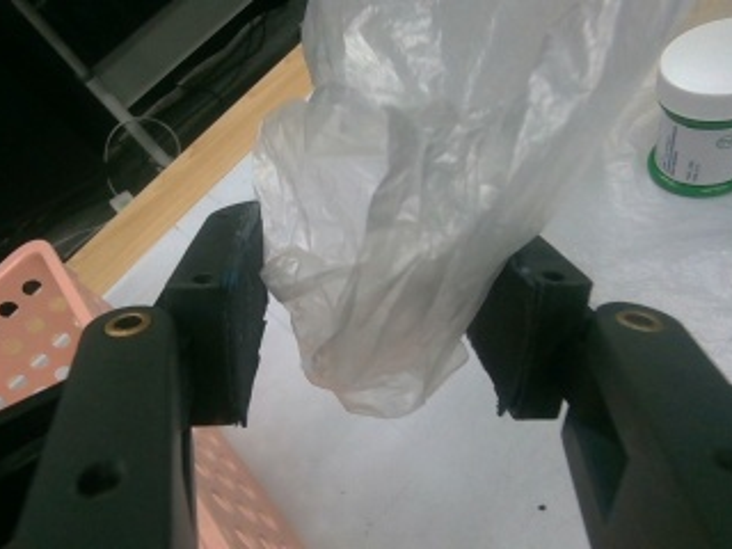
Tell me if pixel (x=335, y=245) is nearer to the camera than 5.1 centimetres. Return a boolean. Answer: False
Tell me if pixel (x=705, y=346) is nearer to the camera than 40 centimetres. Return a boolean. Answer: True
Tell me if pixel (x=17, y=186) is nearer to the camera than 310 centimetres. Return a boolean. Answer: True
